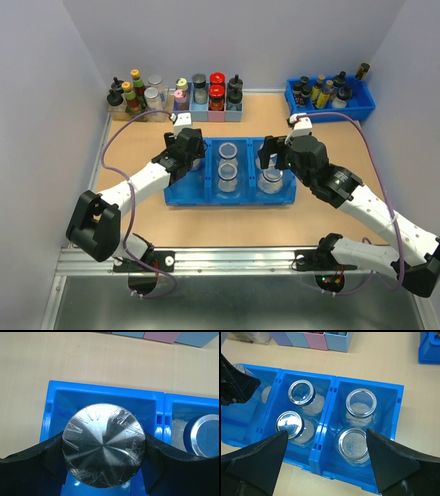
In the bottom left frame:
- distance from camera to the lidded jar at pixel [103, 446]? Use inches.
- 4.4 inches
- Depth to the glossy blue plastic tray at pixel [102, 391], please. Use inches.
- 6.8 inches
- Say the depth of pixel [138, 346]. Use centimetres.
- 30.7 centimetres
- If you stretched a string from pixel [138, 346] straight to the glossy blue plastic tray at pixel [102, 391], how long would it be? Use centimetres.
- 19.9 centimetres
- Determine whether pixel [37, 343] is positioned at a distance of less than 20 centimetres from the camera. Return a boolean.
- false
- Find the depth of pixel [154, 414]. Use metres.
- 0.173 metres
